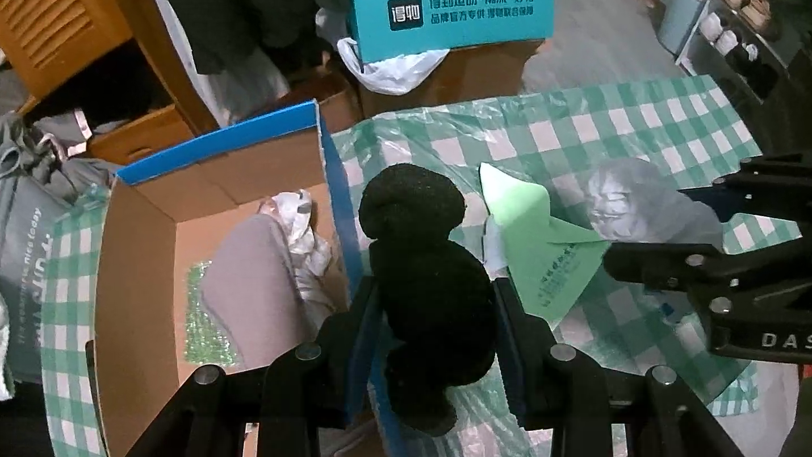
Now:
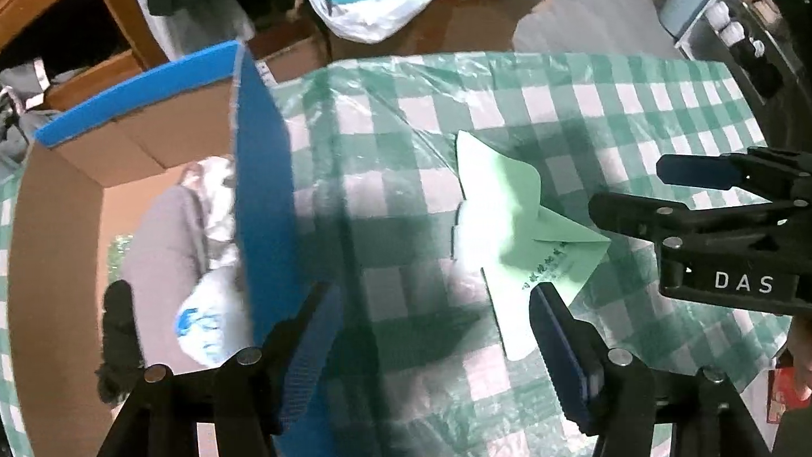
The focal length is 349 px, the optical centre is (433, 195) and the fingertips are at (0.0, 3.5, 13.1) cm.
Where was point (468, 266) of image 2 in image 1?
[496, 266]
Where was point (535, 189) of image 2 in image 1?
[545, 203]
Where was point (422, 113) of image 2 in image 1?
[451, 151]
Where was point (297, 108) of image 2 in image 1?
[350, 152]
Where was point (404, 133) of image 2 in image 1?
[438, 168]
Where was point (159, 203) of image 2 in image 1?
[239, 230]
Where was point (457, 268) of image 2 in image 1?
[487, 269]
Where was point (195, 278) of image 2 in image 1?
[290, 286]
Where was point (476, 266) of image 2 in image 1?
[502, 267]
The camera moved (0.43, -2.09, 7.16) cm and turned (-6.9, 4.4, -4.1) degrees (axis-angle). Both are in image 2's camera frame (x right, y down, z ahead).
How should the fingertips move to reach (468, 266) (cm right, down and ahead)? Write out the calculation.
Match in image 1: (496, 266)
Lens distortion: small
With the camera's turn undone = (496, 266) rotated by (6.9, -4.4, 4.1) degrees = (464, 226)
Parallax in y = 226 - 266 = -40 px
Pixels from centre = 226 - 195 = 31 px
Depth = (focal length × move down - pixels from centre × move ahead) / parallax = (349 × (-2.09) - 31 × 7.16) / (-40) = (-729.41 - 221.96) / (-40) = -951.37 / (-40) = 23.8 cm
Right of the camera = (x - centre x) × depth / focal length = (468 - 433) × 23.8 / 349 = 2.4 cm
Down from the camera = (y - centre y) × depth / focal length = (266 - 195) × 23.8 / 349 = 4.8 cm
Offset = (right, down, depth) - fingertips = (2.4, 4.8, 23.8) - (0.0, 3.5, 13.1) = (2.4, 1.3, 10.7) cm
Between the fingers? no
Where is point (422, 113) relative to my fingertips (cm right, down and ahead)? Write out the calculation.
Match in image 1: (451, 151)
Lens distortion: small
With the camera's turn undone = (451, 151) rotated by (6.9, -4.4, 4.1) degrees = (429, 108)
Parallax in x = 429 - 422 = 7 px, too small to triangulate
Depth by eye ≈ 28.4 cm
Right of the camera = (x - centre x) × depth / focal length = (422 - 433) × 28.4 / 349 = -0.9 cm
Down from the camera = (y - centre y) × depth / focal length = (113 - 195) × 28.4 / 349 = -6.7 cm
Offset = (right, down, depth) - fingertips = (-0.9, -6.7, 28.4) - (0.0, 3.5, 13.1) = (-0.9, -10.2, 15.3) cm
Between the fingers? no
